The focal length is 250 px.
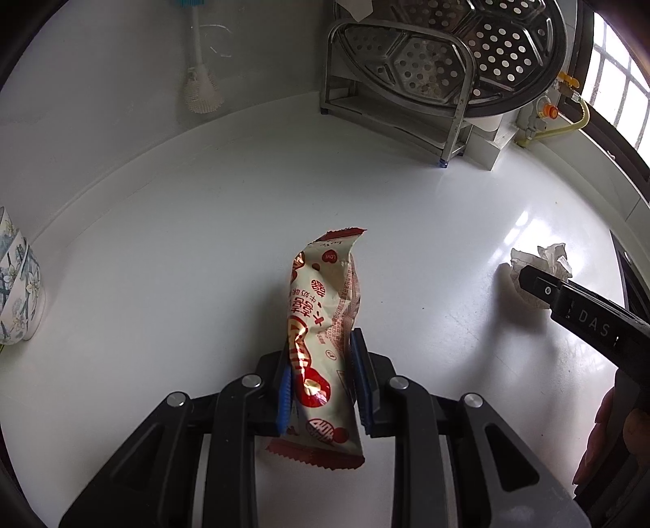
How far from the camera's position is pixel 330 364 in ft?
0.313

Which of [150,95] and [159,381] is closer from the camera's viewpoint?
[159,381]

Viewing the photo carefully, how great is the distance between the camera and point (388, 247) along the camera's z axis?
182 mm

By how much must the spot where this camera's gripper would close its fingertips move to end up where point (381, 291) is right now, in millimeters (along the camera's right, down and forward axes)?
(37, -22, 30)

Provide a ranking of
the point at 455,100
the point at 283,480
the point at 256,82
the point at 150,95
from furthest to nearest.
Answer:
1. the point at 256,82
2. the point at 455,100
3. the point at 150,95
4. the point at 283,480

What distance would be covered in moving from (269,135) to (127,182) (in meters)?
0.189

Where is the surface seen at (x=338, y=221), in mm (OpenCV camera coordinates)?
(11, -41, 196)

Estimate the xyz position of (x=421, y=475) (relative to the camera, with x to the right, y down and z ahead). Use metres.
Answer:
(0.022, 0.047, 0.039)

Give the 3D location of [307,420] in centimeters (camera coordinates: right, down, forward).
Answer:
(-0.6, 5.1, 7.5)

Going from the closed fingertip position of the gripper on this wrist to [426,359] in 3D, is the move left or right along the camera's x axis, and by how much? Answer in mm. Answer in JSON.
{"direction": "right", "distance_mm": 61}

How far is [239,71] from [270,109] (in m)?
0.078

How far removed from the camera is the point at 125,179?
19.9cm

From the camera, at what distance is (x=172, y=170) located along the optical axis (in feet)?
0.788

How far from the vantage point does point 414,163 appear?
262 millimetres

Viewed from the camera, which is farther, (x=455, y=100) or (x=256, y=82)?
(x=256, y=82)

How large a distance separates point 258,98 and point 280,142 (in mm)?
80

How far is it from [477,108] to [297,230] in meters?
0.242

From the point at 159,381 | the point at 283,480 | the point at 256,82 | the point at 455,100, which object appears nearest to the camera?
the point at 283,480

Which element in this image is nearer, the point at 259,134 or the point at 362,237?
the point at 362,237

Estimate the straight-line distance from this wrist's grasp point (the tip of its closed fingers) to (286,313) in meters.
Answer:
0.031

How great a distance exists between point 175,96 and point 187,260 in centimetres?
19.9

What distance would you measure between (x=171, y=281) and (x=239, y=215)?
7.8 centimetres

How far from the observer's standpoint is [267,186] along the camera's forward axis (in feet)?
0.722

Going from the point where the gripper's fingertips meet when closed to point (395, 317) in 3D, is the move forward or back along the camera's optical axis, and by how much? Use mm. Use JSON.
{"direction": "forward", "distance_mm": 19}

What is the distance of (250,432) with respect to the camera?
6.0 centimetres

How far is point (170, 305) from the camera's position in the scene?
0.145m

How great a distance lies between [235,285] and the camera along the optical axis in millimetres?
158
